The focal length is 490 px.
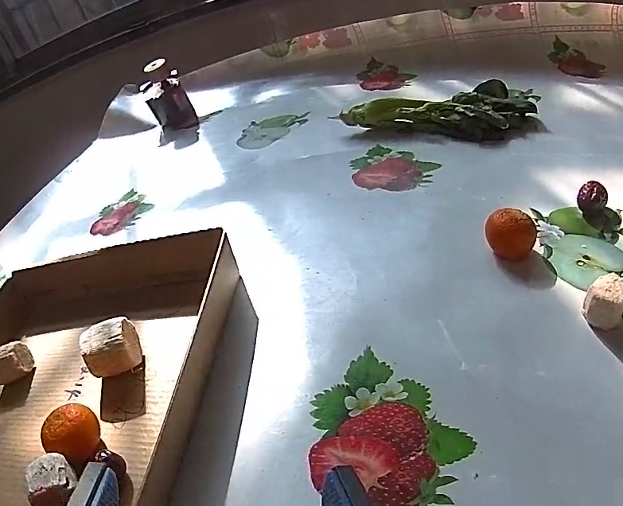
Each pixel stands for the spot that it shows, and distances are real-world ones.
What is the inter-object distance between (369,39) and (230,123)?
23.0cm

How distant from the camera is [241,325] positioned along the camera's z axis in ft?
0.95

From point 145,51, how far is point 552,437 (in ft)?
4.60

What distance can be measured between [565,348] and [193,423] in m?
0.20

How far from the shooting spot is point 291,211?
384 millimetres

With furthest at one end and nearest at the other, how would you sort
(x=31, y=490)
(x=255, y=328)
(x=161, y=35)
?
(x=161, y=35) → (x=255, y=328) → (x=31, y=490)

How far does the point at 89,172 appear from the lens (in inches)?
23.37

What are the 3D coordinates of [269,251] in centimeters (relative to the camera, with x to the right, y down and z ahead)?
(-3.0, -0.1, 34.7)

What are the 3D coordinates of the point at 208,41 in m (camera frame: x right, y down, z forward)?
(-0.258, -0.601, 1.260)

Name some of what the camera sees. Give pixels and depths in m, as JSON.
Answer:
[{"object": "pale chunk", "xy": [605, 300], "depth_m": 0.219}, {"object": "dark date", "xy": [593, 194], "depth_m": 0.297}]

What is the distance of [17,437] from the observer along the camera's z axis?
24.5cm

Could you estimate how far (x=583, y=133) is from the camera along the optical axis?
405 millimetres

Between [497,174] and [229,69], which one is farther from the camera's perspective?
[229,69]

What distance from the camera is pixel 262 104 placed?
0.64 metres

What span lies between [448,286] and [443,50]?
450mm

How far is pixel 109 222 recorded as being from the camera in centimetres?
46.3

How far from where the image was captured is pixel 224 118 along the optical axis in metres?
0.63

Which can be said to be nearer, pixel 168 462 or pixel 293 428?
pixel 168 462
